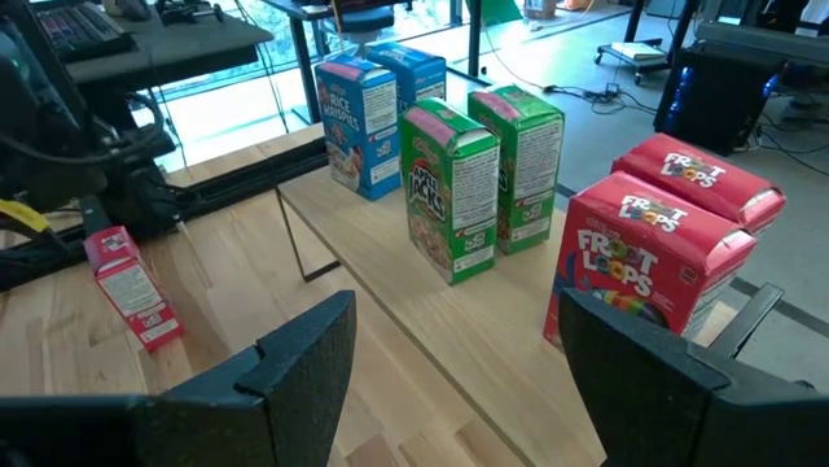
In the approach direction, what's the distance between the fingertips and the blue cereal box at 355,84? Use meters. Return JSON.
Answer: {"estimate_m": 0.284}
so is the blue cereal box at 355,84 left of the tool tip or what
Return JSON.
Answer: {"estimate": true}
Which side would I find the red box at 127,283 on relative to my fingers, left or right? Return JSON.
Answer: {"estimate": "left"}
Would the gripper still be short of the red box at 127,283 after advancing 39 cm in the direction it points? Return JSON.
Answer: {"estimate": false}
